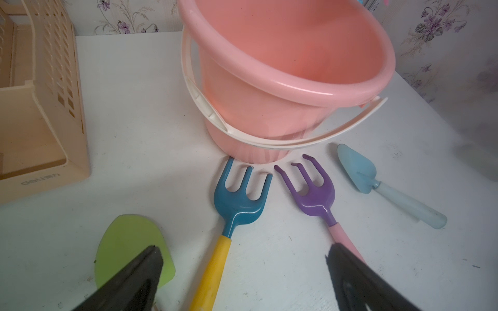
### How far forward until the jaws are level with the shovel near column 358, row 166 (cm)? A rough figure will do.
22 centimetres

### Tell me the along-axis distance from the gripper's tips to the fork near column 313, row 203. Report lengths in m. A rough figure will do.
0.14 metres

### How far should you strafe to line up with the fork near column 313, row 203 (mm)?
103 millimetres right

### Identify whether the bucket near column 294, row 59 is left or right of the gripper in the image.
Right

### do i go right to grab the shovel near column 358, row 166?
Yes

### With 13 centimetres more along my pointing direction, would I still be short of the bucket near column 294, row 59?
Yes

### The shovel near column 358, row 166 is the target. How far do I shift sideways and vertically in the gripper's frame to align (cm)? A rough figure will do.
21 centimetres right, then 8 centimetres down

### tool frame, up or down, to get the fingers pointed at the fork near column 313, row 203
Down

